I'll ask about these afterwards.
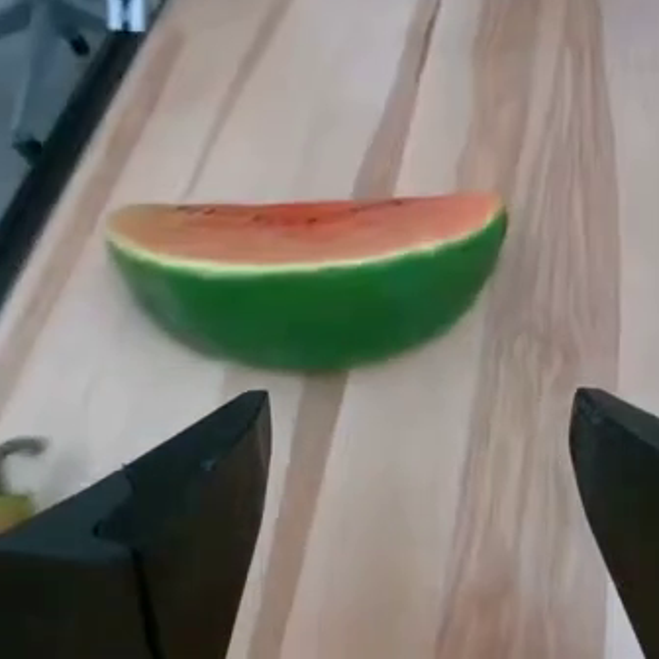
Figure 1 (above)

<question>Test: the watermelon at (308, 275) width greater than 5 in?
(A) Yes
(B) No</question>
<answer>B</answer>
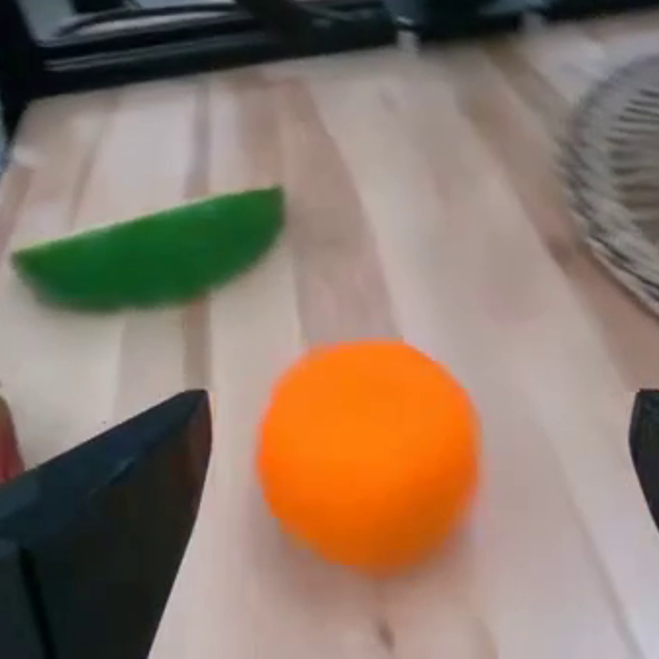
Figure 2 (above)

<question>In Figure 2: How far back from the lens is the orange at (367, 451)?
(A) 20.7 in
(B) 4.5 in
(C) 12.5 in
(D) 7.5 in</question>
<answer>D</answer>
